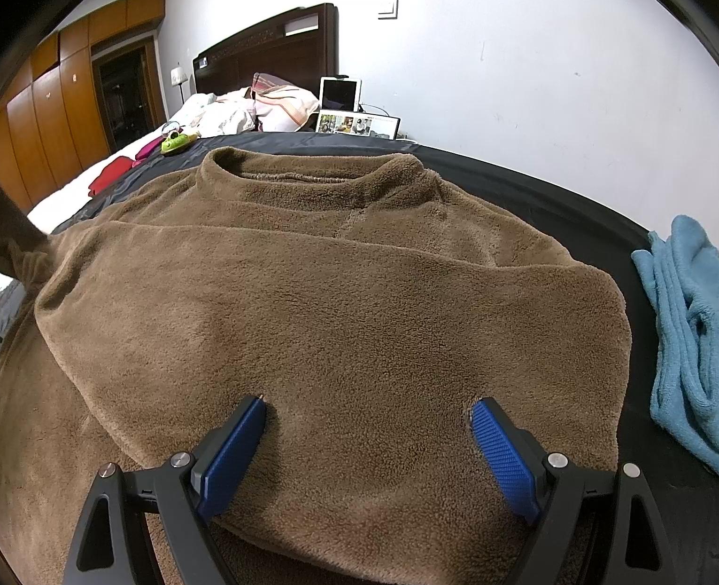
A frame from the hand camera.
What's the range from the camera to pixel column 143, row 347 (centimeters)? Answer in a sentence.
The photo places pixel column 143, row 347 at a depth of 12.3 centimeters.
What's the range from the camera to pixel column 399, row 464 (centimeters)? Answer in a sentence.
The photo places pixel column 399, row 464 at a depth of 8.7 centimeters.
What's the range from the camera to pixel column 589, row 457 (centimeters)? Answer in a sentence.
The photo places pixel column 589, row 457 at a depth of 6.9 centimeters.
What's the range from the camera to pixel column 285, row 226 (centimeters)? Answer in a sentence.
The photo places pixel column 285, row 226 at a depth of 20.1 centimeters.
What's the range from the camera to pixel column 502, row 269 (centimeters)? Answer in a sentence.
The photo places pixel column 502, row 269 at a depth of 14.0 centimeters.
